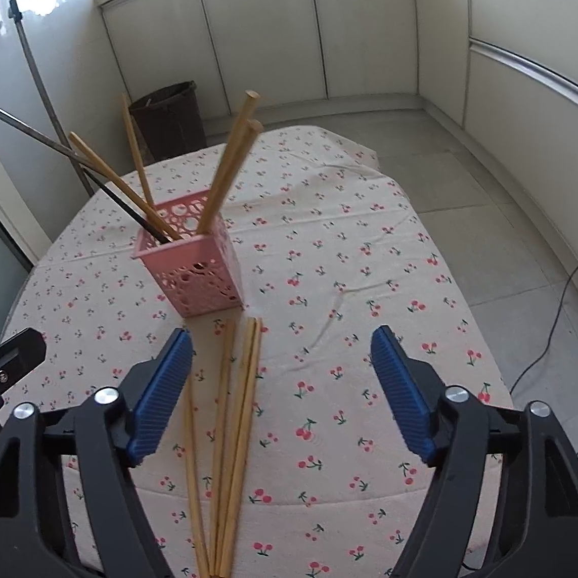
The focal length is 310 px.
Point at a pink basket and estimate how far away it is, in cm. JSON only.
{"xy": [196, 270], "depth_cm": 26.7}
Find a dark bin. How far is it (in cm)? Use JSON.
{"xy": [168, 115], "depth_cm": 90.2}
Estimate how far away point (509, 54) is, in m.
0.49
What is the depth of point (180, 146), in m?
1.00
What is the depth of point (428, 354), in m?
0.24
